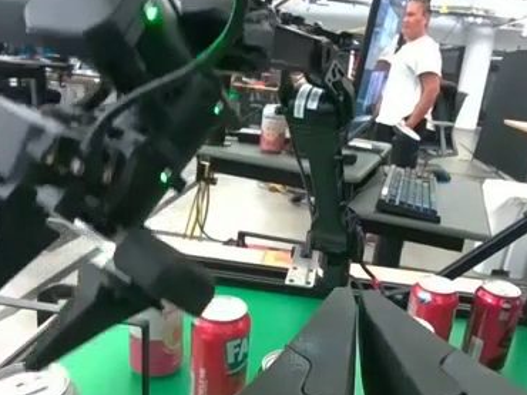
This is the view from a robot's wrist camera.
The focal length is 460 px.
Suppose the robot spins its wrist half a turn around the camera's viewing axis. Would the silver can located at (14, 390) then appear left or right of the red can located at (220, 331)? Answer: Right.
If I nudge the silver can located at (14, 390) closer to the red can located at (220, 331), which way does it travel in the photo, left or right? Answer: Right.
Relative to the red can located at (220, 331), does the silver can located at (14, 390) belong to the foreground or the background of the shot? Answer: The foreground.
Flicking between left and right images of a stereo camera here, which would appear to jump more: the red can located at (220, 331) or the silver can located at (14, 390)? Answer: The silver can.
